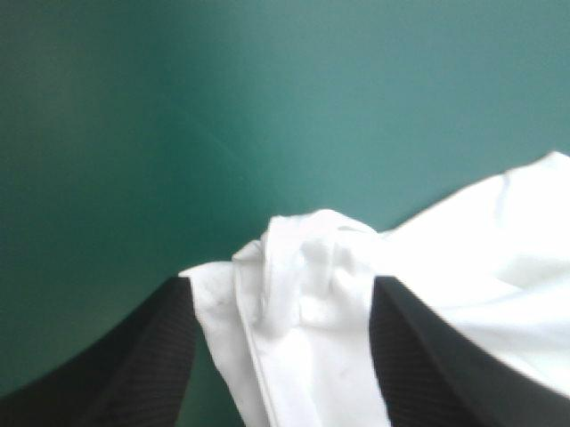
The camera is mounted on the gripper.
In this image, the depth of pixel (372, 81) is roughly 223 mm.
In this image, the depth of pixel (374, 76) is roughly 223 mm.
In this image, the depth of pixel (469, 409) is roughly 63 mm.
